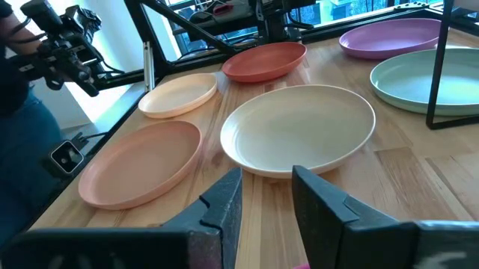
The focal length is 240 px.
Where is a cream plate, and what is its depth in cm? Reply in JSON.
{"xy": [303, 125], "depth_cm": 36.0}
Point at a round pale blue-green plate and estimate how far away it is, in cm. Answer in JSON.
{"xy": [401, 75], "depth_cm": 40.1}
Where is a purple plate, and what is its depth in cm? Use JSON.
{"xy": [382, 40], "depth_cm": 54.5}
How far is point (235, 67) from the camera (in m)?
0.596
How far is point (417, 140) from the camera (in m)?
0.281
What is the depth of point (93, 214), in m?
0.313
